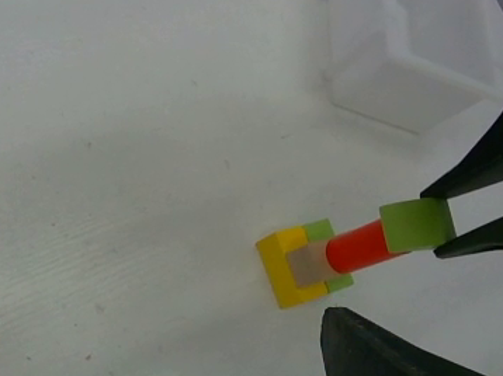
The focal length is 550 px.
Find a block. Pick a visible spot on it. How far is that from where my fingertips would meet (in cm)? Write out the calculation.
Where the fingertips would meet: pixel (151, 345), depth ~ 14.8 cm
Block: pixel (415, 223), depth ~ 28.0 cm
Ahead = object depth - fingertip depth = 28.0 - 14.8 = 13.2 cm
Right of the fingertips ~ 12.8 cm
Down from the fingertips ~ -4.1 cm
Distance = sqrt(ahead**2 + right**2 + down**2) = sqrt(13.2**2 + 12.8**2 + (-4.1)**2) = 18.8 cm
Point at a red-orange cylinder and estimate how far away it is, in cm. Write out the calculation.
Pixel: (356, 250)
Opposite edges: (354, 230), (367, 266)
Span in pixels = sqrt((367 - 354)**2 + (266 - 230)**2) = 38 px
Physical span ~ 2.2 cm
Distance from the camera = focal length * physical span / span in pixels = 550 * 2.2 / 38 = 31.8 cm
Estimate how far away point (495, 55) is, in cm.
43.8
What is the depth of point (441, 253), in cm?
28.2
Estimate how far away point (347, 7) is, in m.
0.45
